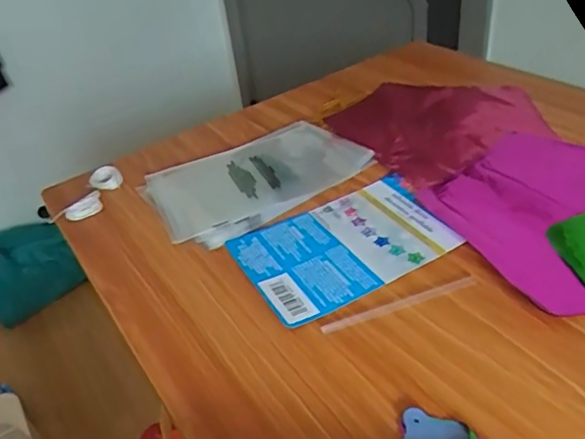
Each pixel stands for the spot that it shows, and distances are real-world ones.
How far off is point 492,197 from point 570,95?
26.7 centimetres

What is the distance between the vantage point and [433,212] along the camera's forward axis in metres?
0.46

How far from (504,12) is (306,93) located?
0.51m

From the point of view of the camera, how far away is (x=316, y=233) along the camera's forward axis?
457 mm

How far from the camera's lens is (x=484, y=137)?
567 millimetres

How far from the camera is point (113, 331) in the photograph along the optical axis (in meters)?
1.66

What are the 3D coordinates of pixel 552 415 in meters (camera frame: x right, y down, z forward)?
(0.146, 0.111, 0.300)

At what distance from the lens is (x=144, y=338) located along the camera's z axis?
1.280 ft

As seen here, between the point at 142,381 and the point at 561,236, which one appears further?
the point at 142,381

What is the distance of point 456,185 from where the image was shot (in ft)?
1.62

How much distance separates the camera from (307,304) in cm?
38.8

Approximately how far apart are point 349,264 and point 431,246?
6.9 cm

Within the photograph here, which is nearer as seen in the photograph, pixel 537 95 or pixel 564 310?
pixel 564 310

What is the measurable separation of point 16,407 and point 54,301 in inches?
36.81

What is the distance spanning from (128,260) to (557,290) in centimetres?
34.1

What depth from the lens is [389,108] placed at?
0.64 m

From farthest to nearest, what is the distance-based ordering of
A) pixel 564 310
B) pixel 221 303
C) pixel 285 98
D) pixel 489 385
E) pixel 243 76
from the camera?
1. pixel 243 76
2. pixel 285 98
3. pixel 221 303
4. pixel 564 310
5. pixel 489 385

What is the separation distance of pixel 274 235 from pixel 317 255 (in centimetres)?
4.6

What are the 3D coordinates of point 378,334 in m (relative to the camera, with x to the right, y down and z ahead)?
(0.058, 0.077, 0.356)

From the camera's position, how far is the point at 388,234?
441 mm

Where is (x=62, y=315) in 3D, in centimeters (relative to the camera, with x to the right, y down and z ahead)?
(-69.8, 29.2, 161.7)

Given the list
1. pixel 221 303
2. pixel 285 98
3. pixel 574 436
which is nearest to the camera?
pixel 574 436

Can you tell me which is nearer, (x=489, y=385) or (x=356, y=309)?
(x=489, y=385)
